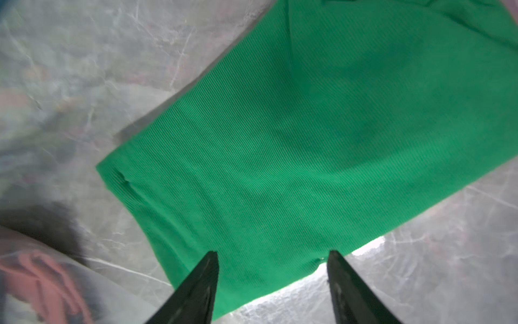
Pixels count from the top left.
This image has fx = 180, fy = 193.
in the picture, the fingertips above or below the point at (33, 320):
above
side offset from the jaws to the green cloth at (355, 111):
right by 6.5 cm
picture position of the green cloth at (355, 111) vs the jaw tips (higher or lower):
higher
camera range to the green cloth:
13.5 cm
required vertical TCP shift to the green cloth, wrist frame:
up by 5.6 cm
